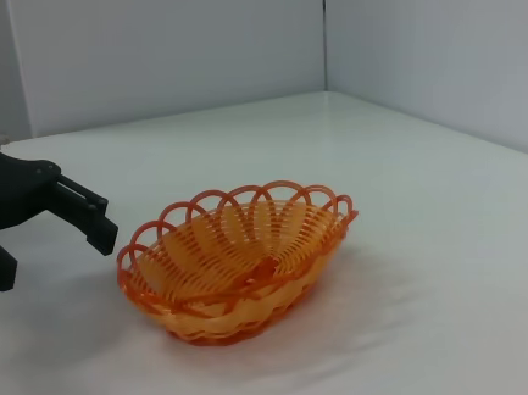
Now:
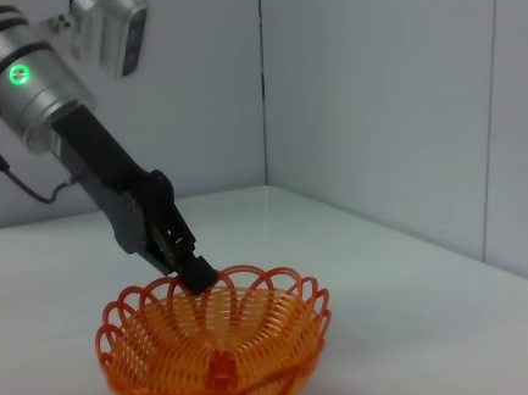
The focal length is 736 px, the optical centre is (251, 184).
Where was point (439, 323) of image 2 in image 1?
[505, 220]
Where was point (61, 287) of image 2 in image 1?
[129, 186]
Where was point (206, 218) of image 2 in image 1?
[267, 124]
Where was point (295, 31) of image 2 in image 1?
out of view
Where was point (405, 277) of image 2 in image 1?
[469, 177]
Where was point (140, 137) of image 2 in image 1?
[200, 42]
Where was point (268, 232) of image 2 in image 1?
[329, 136]
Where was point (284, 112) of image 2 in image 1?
[345, 15]
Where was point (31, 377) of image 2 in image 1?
[107, 265]
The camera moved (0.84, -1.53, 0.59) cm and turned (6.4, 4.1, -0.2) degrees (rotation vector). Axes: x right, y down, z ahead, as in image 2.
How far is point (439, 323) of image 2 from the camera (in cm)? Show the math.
Match in image 1: (505, 220)
Lens distortion: small
Without the rotation = (505, 220) rotated by (-6.4, -4.1, 0.2) degrees = (450, 302)
Disparity in y = 302 - 323 = -21 px
Pixels from centre = 302 - 184 = 118 px
Depth = (focal length × move down - pixels from centre × move ahead) / disparity = (736 × (-1.53) - 118 × 0.59) / (-21) = (-1126.08 - 69.62) / (-21) = -1195.7 / (-21) = 56.9 cm
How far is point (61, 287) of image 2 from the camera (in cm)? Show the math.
Match in image 1: (129, 186)
Lens distortion: small
Without the rotation = (129, 186) rotated by (-6.4, -4.1, 0.2) degrees = (73, 269)
Disparity in y = 269 - 287 = -18 px
Pixels from centre = 269 - 184 = 85 px
Depth = (focal length × move down - pixels from centre × move ahead) / disparity = (736 × (-1.53) - 85 × 0.59) / (-18) = (-1126.08 - 50.15) / (-18) = -1176.23 / (-18) = 65.3 cm
